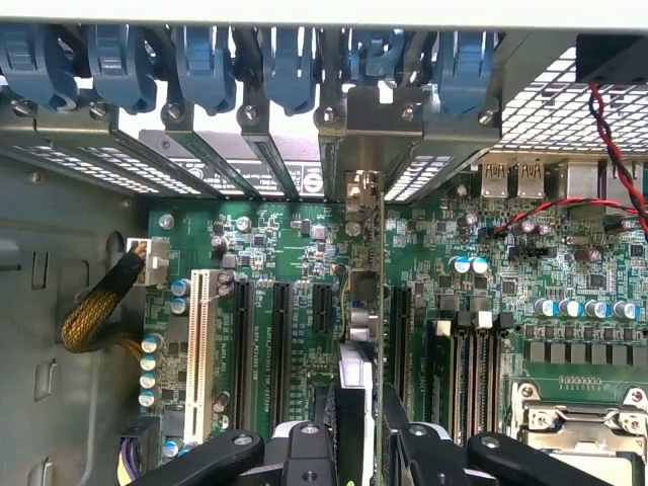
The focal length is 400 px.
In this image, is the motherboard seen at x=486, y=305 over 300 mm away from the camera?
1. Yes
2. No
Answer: 2
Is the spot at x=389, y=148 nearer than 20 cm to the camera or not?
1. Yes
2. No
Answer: 1
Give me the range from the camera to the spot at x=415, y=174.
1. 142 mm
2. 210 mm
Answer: 1
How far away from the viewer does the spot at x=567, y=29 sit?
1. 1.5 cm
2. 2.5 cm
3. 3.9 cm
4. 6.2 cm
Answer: 4
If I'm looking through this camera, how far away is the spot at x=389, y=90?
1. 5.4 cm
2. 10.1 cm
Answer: 2
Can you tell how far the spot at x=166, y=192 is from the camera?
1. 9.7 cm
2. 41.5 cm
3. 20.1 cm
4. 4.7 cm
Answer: 3
